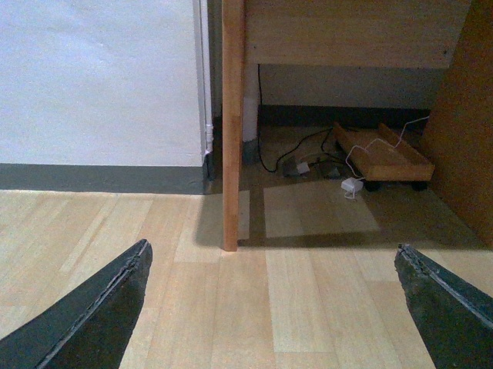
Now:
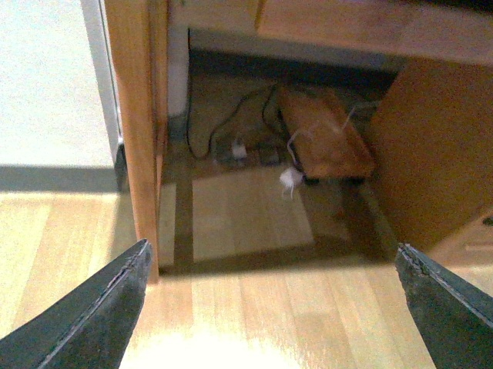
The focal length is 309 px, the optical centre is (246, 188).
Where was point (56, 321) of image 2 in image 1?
on the gripper
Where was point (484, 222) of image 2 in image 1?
out of view
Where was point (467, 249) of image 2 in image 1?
out of view
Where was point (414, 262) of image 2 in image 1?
on the gripper
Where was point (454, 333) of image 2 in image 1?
on the gripper
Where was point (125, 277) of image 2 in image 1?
on the gripper
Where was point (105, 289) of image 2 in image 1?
on the gripper
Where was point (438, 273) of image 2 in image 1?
on the gripper
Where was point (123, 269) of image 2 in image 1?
on the gripper
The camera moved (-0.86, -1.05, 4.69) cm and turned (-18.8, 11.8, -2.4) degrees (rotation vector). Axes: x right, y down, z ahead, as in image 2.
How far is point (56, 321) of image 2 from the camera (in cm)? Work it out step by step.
In image 1: it moves with the camera, so can't triangulate
Depth ~ 6.5 cm
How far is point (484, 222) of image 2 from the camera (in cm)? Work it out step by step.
In image 1: out of view, so can't triangulate
Depth ~ 73.4 cm
